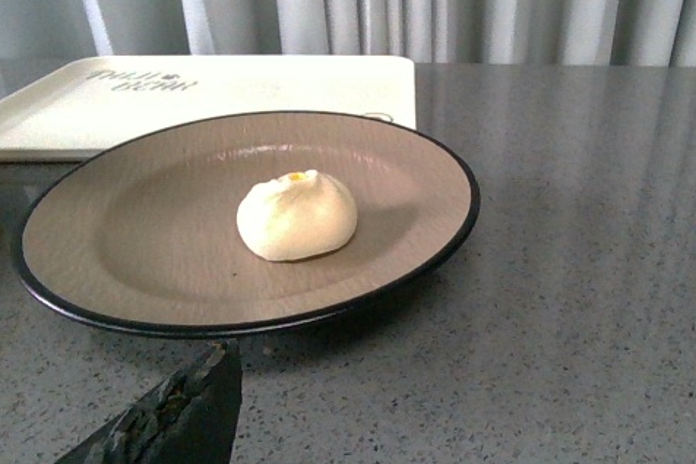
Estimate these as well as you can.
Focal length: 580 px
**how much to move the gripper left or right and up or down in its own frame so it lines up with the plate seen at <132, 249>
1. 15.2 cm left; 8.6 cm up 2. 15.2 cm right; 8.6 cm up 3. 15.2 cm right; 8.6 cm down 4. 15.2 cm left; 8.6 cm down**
4

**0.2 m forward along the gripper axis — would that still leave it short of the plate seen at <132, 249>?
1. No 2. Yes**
1

